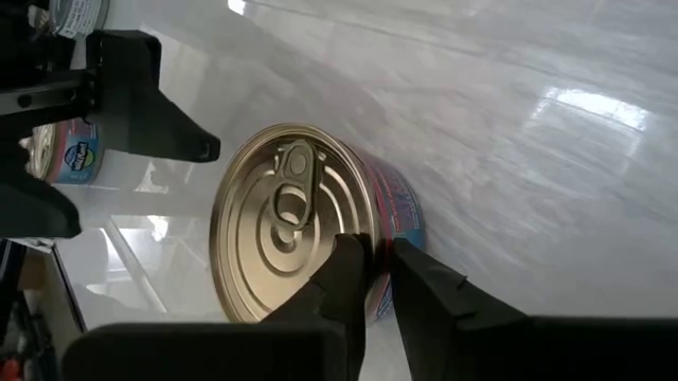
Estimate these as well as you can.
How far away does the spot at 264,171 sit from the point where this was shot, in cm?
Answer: 13
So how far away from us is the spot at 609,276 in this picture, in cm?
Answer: 10
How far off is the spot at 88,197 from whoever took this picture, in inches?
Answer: 15
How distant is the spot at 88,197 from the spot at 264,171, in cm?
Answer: 35
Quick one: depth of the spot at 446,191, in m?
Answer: 0.13
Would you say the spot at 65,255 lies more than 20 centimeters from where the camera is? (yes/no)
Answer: Yes
